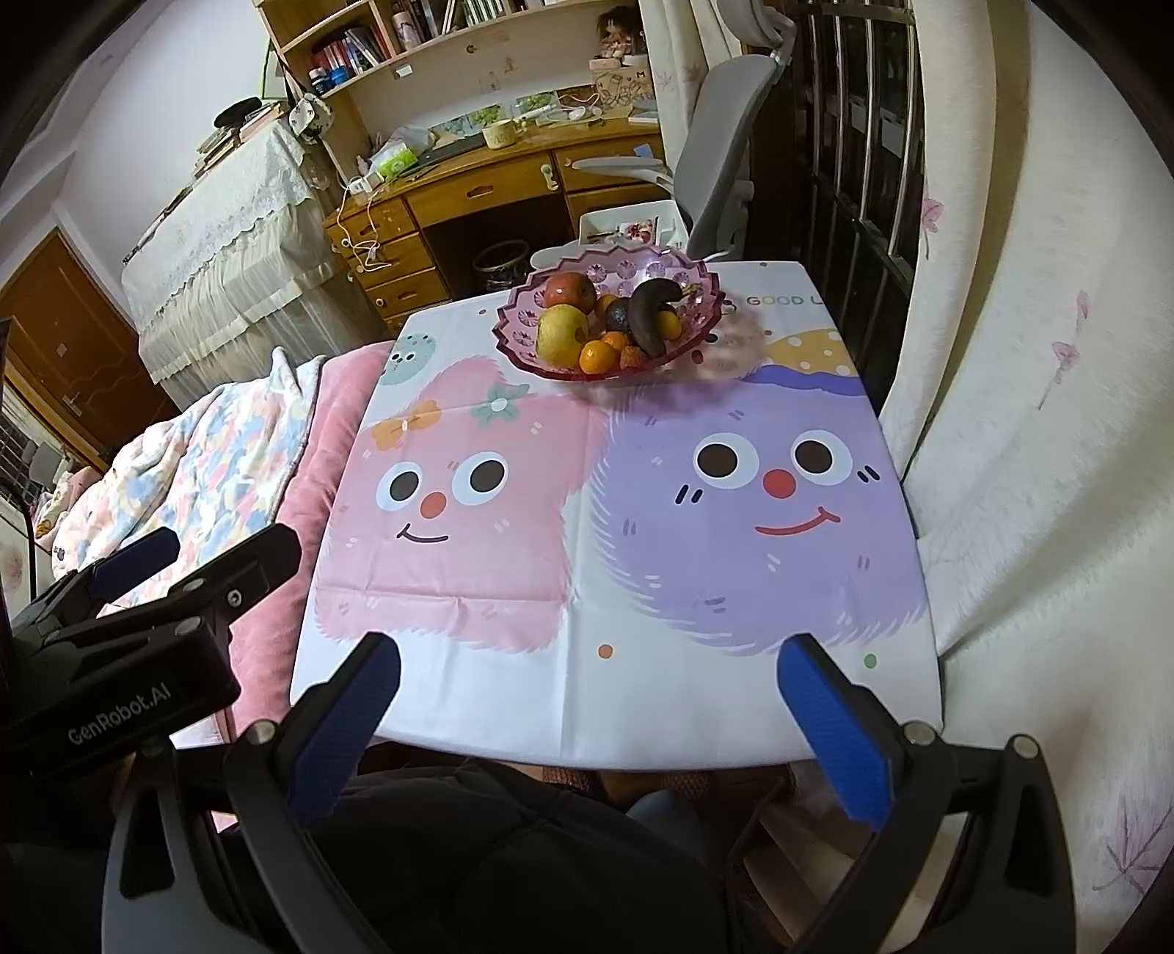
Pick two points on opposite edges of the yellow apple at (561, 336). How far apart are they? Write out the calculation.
True size ≈ 5.5 cm
Opposite edges: (537, 333), (586, 340)
Size in the image = √((586 - 537)² + (340 - 333)²) = 49 px
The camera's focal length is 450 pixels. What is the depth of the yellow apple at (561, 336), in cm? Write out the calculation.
Depth = focal length · true size / size in the image = 450 · 5.5 / 49 = 50.5 cm
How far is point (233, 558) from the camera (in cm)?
10.2
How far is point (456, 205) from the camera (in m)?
1.14
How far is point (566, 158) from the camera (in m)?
1.01
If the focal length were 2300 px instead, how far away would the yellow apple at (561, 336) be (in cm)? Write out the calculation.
Depth = focal length · true size / size in the image = 2300 · 5.5 / 49 = 258.2 cm
